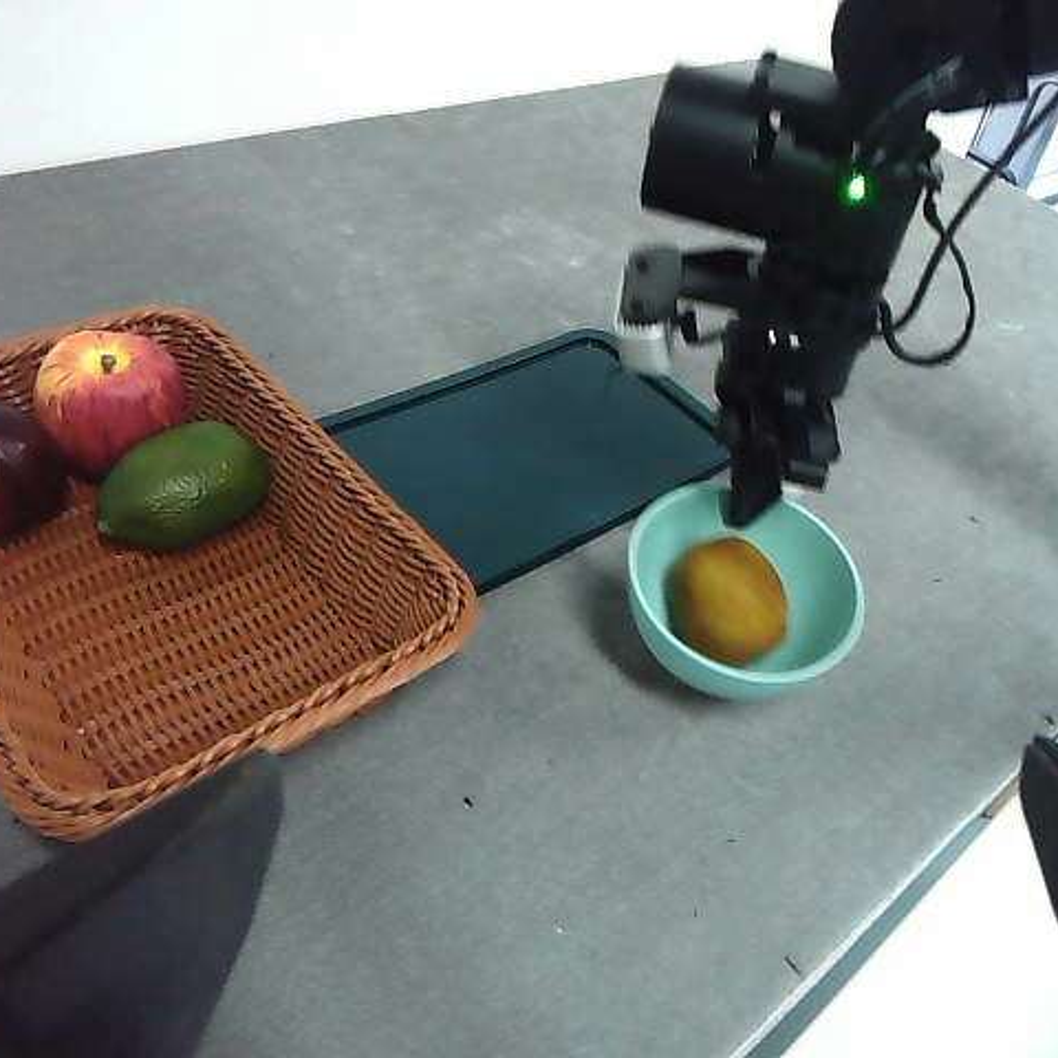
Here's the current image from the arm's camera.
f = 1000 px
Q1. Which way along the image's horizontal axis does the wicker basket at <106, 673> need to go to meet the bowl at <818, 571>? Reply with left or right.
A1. right

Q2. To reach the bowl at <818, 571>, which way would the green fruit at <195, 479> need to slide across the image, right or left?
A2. right

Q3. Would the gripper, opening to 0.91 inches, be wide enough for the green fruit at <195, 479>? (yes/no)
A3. no

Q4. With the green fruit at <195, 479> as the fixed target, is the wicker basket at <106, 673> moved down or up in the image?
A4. up

